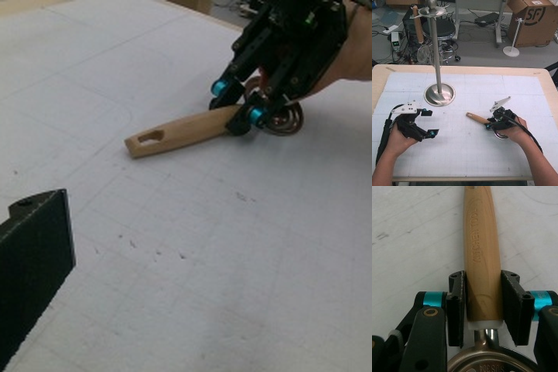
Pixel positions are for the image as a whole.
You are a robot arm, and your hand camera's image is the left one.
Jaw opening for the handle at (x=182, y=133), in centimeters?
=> 2.4
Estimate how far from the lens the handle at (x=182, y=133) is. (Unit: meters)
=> 0.277
